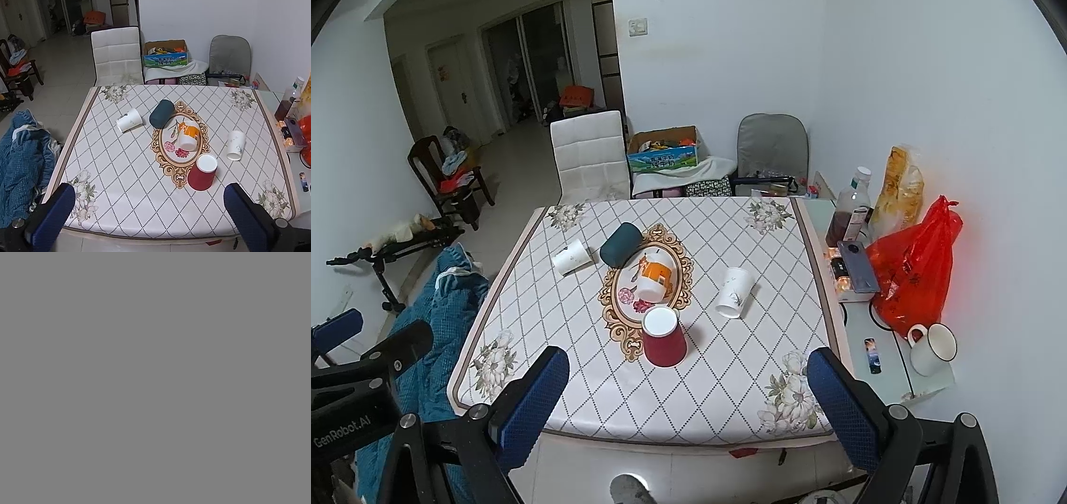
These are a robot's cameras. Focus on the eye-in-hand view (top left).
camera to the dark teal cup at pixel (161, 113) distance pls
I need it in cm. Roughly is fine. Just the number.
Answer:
70
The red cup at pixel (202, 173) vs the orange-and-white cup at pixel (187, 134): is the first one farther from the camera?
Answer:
no
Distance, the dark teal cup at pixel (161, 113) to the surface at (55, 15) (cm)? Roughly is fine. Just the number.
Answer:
504
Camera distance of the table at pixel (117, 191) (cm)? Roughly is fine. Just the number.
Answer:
55
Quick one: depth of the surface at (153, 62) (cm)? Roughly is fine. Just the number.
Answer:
138
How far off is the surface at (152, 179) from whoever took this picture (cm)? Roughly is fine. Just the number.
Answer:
57
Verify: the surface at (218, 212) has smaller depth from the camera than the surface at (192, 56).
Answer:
yes
